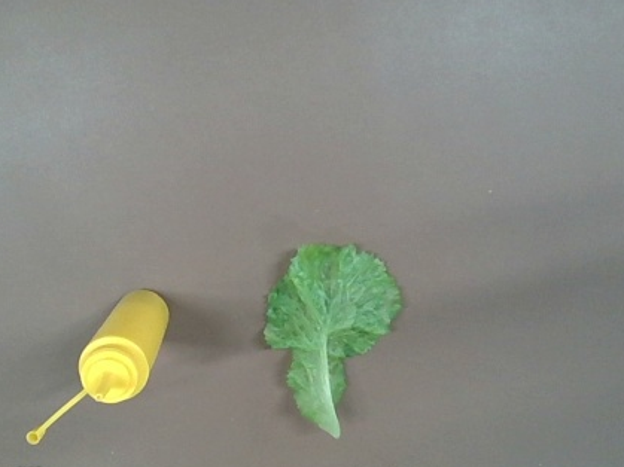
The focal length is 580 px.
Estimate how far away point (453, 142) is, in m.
0.499
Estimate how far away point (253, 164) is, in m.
0.500
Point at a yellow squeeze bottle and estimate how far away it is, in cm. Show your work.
Position in the image: (124, 345)
Opposite edges: (79, 358), (135, 395)
Span in pixels = √((135 - 79)² + (395 - 358)²) = 67 px
True span ≈ 4.4 cm
Distance from the camera = focal length × true span / span in pixels = 580 × 4.4 / 67 = 38.1 cm
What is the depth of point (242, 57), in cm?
48.0
